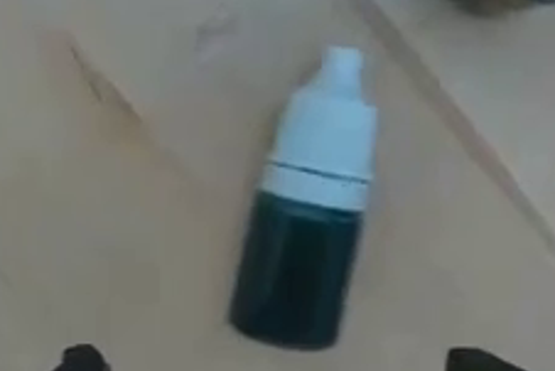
[request] Planning a pinch grasp on the small whitish bottle at (305, 227): how wide is it?
[reply] approximately 2 cm
[request] Estimate the distance from the camera to the small whitish bottle at (305, 227).
[reply] approximately 13 cm
[request] How much length does the small whitish bottle at (305, 227) have?
[reply] approximately 5 cm
